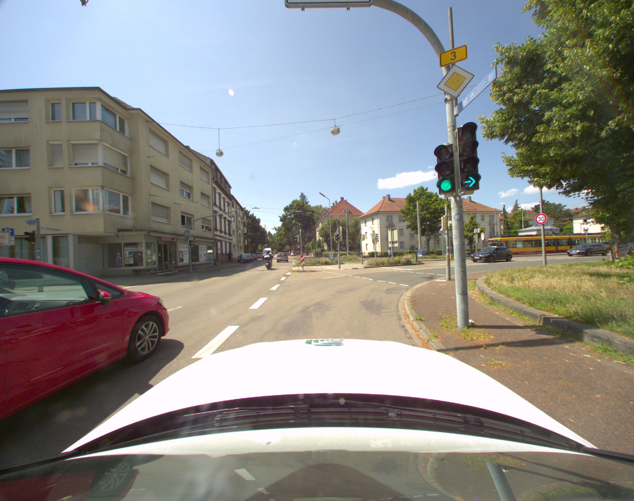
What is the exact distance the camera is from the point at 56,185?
1519 centimetres

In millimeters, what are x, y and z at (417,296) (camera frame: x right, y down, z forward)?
(2825, 1375, 6982)

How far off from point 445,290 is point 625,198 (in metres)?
6.39

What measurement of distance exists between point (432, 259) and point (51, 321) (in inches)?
1188

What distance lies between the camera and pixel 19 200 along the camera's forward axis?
15475 mm

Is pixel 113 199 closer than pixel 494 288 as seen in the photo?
No

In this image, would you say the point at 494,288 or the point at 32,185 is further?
the point at 32,185

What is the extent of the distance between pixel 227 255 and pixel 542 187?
37476 mm

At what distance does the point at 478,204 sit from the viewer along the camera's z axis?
200 ft

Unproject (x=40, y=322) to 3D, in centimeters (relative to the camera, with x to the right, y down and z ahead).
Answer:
(-255, 66, 216)

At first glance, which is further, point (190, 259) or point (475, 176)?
point (190, 259)

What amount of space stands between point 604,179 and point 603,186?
1.43ft

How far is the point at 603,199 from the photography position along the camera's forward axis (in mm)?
7764

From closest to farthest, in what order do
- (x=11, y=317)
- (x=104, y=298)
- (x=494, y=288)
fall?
(x=11, y=317) → (x=104, y=298) → (x=494, y=288)

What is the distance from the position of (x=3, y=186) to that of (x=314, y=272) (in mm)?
20634

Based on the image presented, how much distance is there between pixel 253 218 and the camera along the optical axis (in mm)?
67613

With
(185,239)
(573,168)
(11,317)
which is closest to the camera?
(11,317)

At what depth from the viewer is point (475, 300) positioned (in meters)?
6.03

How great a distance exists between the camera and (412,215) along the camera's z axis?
39833mm

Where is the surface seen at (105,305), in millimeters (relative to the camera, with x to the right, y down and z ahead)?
(-2597, 670, 2855)

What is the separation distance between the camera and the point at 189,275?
19.5 meters

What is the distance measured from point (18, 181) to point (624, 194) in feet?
97.2

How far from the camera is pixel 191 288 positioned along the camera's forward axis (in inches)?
412
